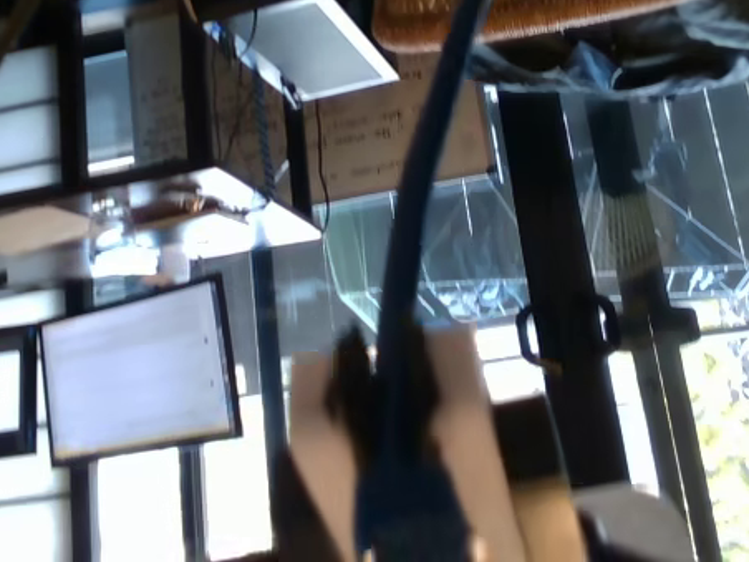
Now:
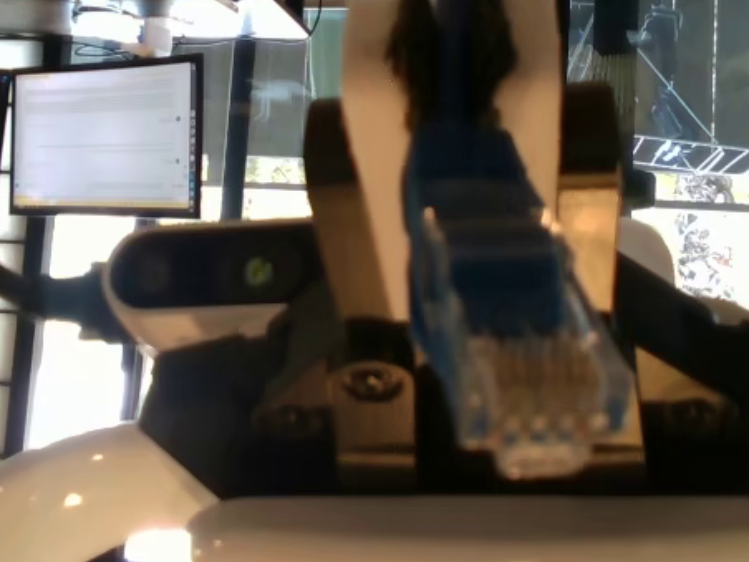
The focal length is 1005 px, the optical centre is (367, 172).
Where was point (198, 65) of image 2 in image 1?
[217, 284]
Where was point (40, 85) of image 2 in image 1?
[66, 332]
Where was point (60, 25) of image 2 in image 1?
[79, 270]
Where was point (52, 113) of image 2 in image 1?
[81, 359]
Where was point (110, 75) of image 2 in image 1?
[133, 310]
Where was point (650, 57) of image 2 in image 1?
[662, 190]
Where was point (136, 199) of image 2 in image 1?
[176, 431]
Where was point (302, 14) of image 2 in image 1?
[312, 214]
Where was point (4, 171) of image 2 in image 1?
[41, 425]
